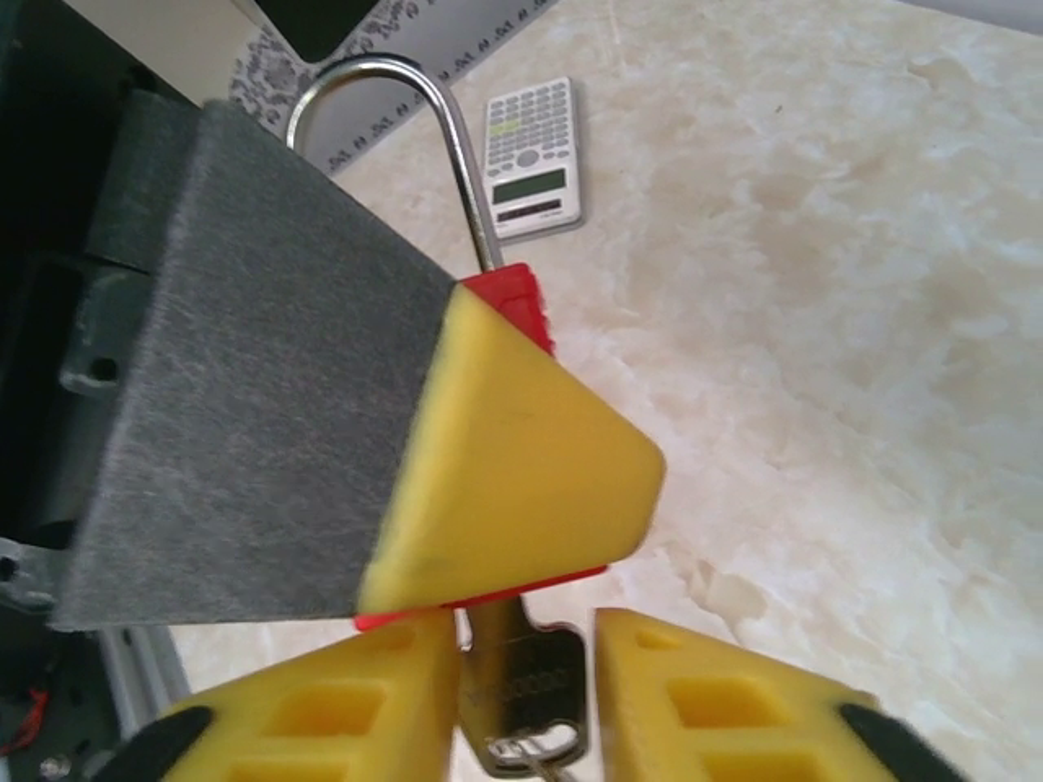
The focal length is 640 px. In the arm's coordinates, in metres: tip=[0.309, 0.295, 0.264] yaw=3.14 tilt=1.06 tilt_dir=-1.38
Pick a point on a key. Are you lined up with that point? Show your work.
Key: pixel (520, 676)
Where the gripper would land if it went straight down: (526, 639)
Gap right in the image ≈ -0.002 m
Gap up in the image ≈ -0.004 m
Image right, in the arm's axes = (cos(yaw), sin(yaw)) = (cos(3.14), sin(3.14)) = (-1.000, 0.002)
Image up, in the arm's axes = (-sin(yaw), cos(yaw)) = (-0.002, -1.000)
Move = gap right × image right + gap up × image up = -0.002 × (-1.000, 0.002) + (-0.004) × (-0.002, -1.000) = (0.002, 0.004) m
New position = tip + move = (0.309, 0.295) + (0.002, 0.004) = (0.311, 0.299) m
Distance to move = √(0.002² + 0.004²) = 0.004 m
Lined up (within 0.02 m)? 0.004 < 0.02, so yes
